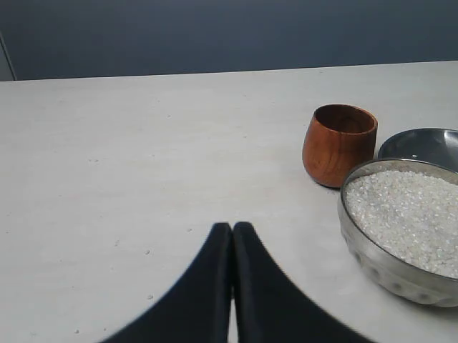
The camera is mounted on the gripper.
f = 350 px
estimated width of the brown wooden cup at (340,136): 2.8 in
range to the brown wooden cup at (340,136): 13.9 in
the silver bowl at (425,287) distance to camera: 9.5 in
